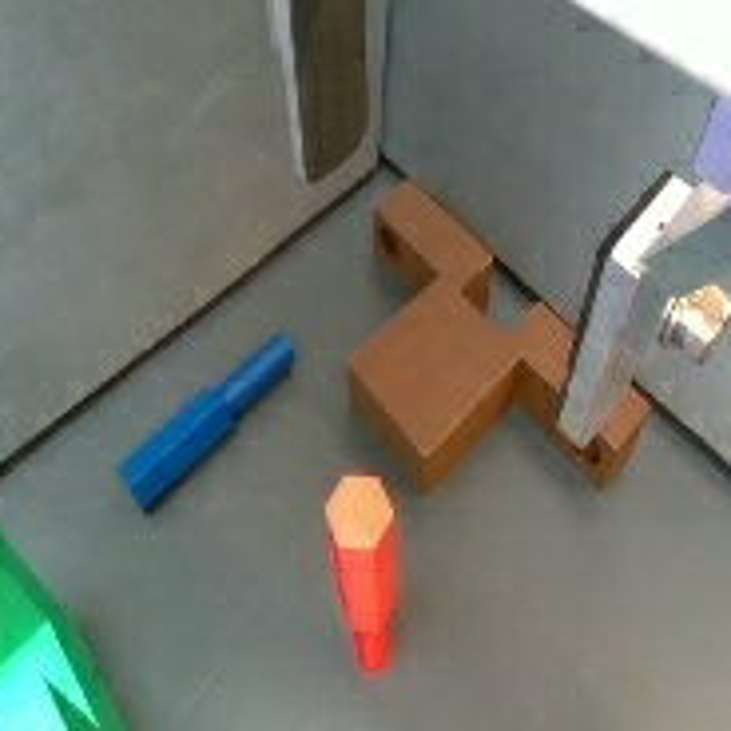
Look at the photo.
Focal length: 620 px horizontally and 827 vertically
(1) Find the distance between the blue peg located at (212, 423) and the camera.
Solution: ~325 mm
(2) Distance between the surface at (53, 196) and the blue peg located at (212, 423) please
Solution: ~112 mm
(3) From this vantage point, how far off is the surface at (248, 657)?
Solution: ~282 mm
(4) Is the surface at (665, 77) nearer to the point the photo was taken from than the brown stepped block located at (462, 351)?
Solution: yes
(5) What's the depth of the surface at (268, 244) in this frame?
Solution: ~395 mm
